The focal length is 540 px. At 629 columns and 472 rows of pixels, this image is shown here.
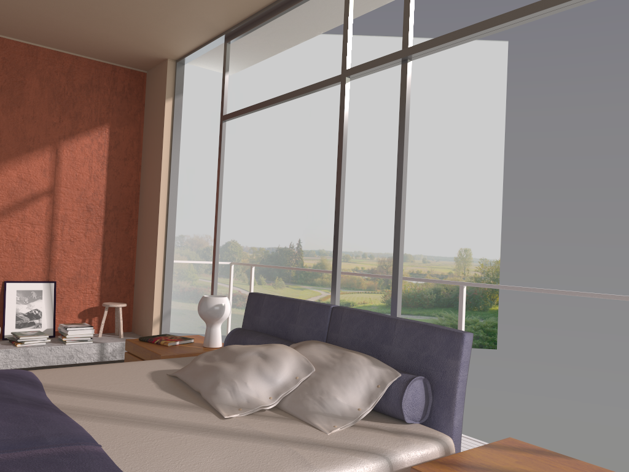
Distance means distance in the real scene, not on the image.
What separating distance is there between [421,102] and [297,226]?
7.22 meters

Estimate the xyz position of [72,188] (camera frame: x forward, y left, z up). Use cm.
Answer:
(560, 248, 48)

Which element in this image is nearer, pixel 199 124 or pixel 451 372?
pixel 451 372

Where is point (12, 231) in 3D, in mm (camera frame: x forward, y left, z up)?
(5258, 2914, 44)

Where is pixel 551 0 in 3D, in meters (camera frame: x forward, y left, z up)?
(2.43, -1.06, 1.05)

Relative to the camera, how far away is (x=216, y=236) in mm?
4856

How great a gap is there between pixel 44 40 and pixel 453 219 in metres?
19.0

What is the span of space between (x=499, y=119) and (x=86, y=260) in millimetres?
20150

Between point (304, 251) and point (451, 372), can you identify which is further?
point (304, 251)

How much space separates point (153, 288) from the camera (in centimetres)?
555

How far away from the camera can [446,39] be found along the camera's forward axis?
2886 mm

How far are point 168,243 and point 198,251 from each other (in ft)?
56.7

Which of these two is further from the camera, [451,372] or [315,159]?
[315,159]

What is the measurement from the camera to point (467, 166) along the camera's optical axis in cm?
2241

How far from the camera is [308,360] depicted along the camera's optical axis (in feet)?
8.03

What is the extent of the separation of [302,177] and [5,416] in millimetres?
20845

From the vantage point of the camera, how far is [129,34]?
16.4 ft

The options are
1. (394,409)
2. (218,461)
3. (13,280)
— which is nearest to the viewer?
(218,461)

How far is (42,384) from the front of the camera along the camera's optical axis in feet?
8.18

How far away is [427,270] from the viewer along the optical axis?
22306mm

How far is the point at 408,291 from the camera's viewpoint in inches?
878

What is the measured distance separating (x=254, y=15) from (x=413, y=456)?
3.72m

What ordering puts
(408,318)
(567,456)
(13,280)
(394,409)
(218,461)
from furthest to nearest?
(408,318), (13,280), (394,409), (567,456), (218,461)
